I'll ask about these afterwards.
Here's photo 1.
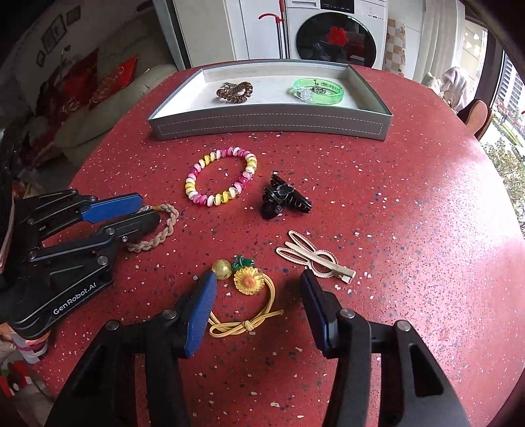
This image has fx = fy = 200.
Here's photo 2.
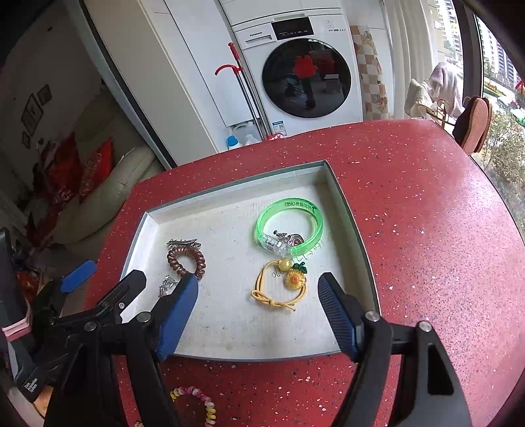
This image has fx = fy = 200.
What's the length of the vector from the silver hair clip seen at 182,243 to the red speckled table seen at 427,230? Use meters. Around 0.309 m.
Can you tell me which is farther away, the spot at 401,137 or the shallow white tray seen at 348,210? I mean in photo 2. The spot at 401,137.
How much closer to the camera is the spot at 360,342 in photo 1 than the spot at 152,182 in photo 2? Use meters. 0.394 m.
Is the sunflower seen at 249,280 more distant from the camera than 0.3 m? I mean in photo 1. No.
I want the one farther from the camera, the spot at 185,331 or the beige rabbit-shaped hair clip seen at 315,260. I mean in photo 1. The beige rabbit-shaped hair clip seen at 315,260.
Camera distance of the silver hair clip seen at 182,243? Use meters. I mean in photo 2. Around 0.261 m.
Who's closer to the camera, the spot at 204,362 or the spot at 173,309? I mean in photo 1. The spot at 173,309.
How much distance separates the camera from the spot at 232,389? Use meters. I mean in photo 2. Around 0.142 m.
